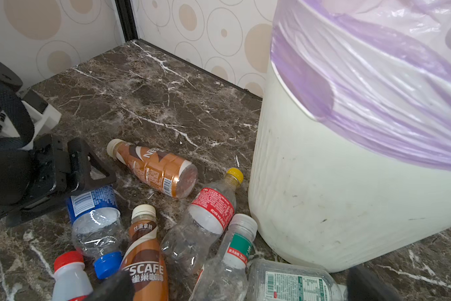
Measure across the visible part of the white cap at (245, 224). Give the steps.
Actual size ~ 3.9 cm
Edges: (233, 216), (256, 232)
Size in pixels = sqrt((256 - 233)**2 + (232 - 216)**2) = 28 px
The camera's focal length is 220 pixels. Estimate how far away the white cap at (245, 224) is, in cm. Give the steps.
Distance = focal length * actual size / size in pixels = 220 * 3.9 / 28 = 30.6 cm
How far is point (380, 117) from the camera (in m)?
0.122
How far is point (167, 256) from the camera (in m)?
0.282
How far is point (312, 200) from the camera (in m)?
0.206
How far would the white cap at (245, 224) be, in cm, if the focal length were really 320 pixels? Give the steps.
Distance = focal length * actual size / size in pixels = 320 * 3.9 / 28 = 44.6 cm
